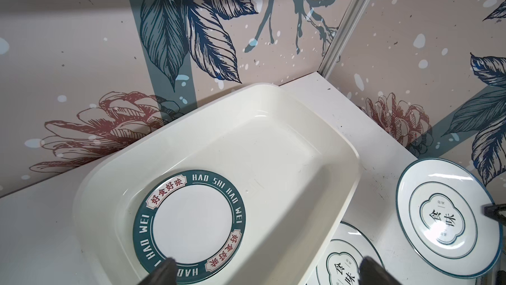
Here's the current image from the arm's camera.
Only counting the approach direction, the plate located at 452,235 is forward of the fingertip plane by 0.159 metres.
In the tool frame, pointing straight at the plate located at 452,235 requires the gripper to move down.
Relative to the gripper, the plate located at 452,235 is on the right.
